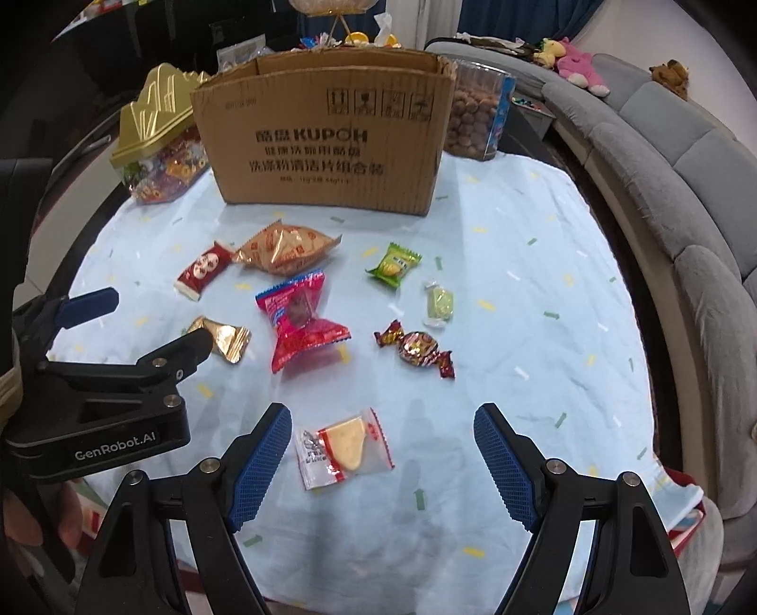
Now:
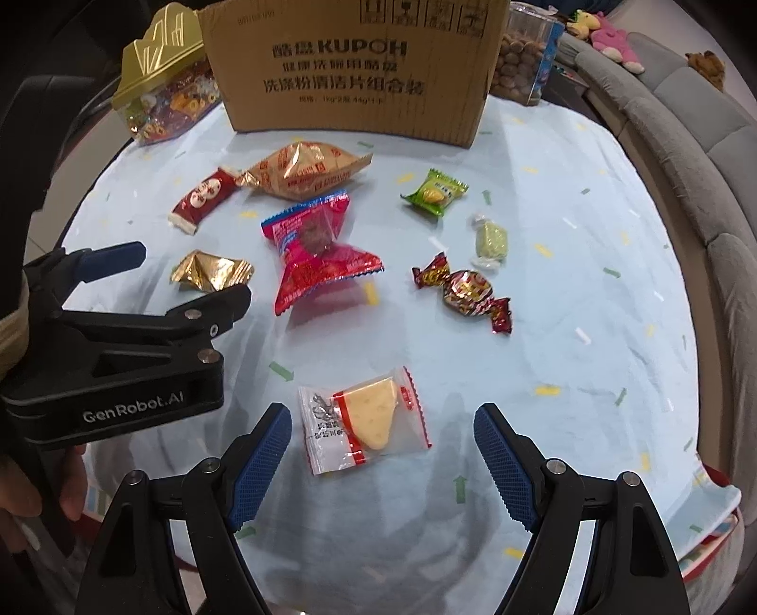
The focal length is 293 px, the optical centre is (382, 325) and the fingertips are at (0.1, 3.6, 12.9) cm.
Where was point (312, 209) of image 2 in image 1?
[296, 287]
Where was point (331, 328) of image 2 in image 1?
[314, 382]
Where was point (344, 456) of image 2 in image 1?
[328, 475]
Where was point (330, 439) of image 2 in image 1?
[317, 463]
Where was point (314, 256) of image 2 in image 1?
[299, 328]
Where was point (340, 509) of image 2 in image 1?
[328, 517]
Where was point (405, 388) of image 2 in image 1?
[371, 424]
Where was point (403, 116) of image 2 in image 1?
[368, 193]
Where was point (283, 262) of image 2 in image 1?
[276, 332]
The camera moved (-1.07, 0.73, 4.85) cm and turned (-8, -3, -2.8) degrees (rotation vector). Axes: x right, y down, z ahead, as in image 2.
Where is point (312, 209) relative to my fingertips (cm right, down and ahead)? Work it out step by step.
In image 1: (296, 287)
Lens distortion: too large to triangulate
Depth ≈ 14.6 cm
Right of the camera ≈ -3.8 cm
Down from the camera ≈ -6.3 cm
From the fingertips = (right, down, depth) - fingertips = (-3.8, -6.3, 14.6) - (0.1, 3.6, 12.9) = (-3.9, -9.9, 1.7) cm
Between the fingers? no
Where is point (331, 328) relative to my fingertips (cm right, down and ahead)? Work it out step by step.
In image 1: (314, 382)
Lens distortion: small
Without the rotation = (314, 382) rotated by (8, 3, 2.8) degrees = (329, 337)
Shift in y = 337 - 328 = 9 px, too small to triangulate
Depth ≈ 15.3 cm
Right of the camera = (x - centre x) × depth / focal length = (331 - 382) × 15.3 / 293 = -2.7 cm
Down from the camera = (y - centre y) × depth / focal length = (328 - 325) × 15.3 / 293 = 0.2 cm
From the fingertips = (right, down, depth) - fingertips = (-2.7, 0.2, 15.3) - (0.1, 3.6, 12.9) = (-2.8, -3.4, 2.4) cm
Between the fingers? no
